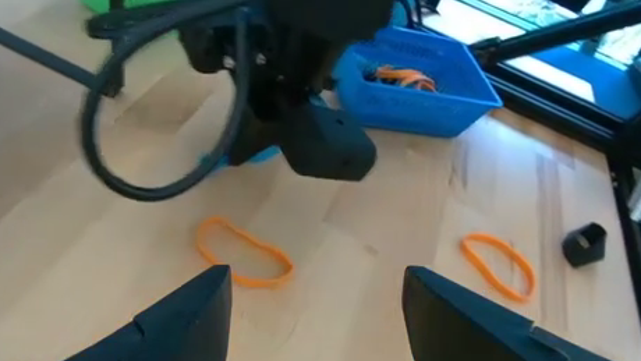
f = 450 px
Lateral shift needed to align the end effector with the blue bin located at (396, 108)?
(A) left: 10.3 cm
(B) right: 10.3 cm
B
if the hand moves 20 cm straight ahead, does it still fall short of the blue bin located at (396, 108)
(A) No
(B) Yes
B
